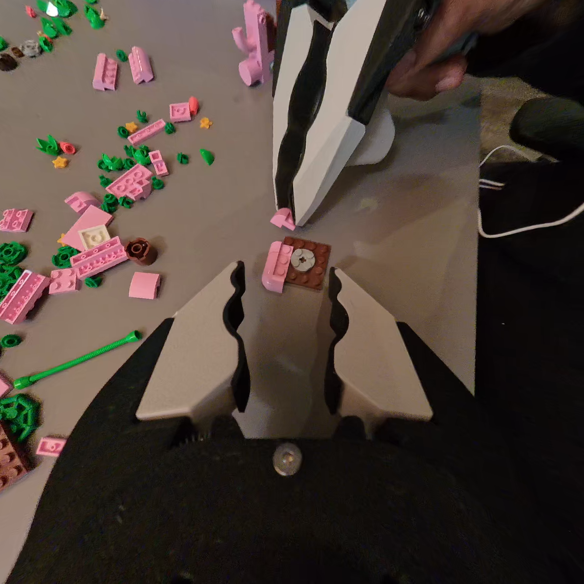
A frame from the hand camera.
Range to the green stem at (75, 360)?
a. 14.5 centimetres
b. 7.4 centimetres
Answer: a
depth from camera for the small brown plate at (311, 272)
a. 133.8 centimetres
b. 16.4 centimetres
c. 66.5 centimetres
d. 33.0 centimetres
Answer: b
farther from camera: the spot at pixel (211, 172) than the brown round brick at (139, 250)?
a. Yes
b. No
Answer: a
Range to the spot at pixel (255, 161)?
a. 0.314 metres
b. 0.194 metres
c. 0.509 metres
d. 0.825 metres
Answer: b
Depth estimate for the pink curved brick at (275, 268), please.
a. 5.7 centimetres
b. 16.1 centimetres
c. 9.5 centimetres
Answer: b
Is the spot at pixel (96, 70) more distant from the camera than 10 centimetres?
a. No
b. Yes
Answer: b
